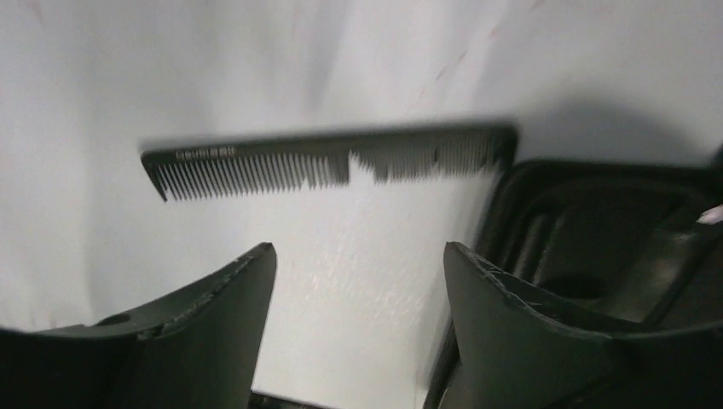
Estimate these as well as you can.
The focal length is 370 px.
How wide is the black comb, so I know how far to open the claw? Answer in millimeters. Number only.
26

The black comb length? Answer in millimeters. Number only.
188

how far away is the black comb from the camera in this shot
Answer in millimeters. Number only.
187

